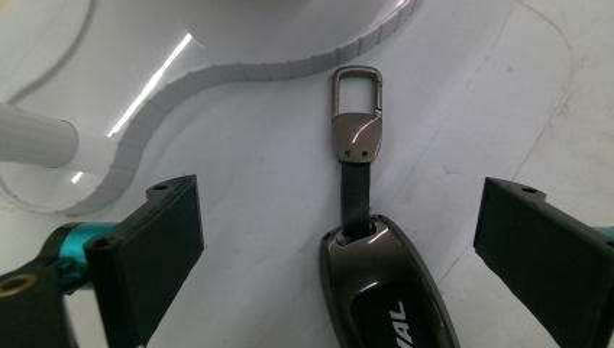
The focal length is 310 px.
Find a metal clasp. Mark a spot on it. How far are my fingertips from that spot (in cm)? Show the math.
Where the fingertips would meet: at (335, 191), depth ≈ 11.2 cm
Metal clasp: at (356, 126), depth ≈ 13.0 cm
Ahead = object depth - fingertip depth = 13.0 - 11.2 = 1.8 cm
Right of the fingertips ≈ 1.1 cm
Down from the fingertips ≈ -2.6 cm
Total distance = √(ahead² + right² + down²) = √(1.8² + 1.1² + (-2.6)²) = 3.3 cm
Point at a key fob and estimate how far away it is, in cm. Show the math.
Position in the image: (384, 302)
Edge pixels: (329, 309), (431, 276)
Span in the image = √((431 - 329)² + (309 - 276)²) = 107 px
Actual span ≈ 3.8 cm
Depth = focal length × actual span / span in the image = 310 × 3.8 / 107 = 11.0 cm
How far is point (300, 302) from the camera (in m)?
0.131
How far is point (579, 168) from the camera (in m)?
0.130
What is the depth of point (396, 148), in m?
0.136
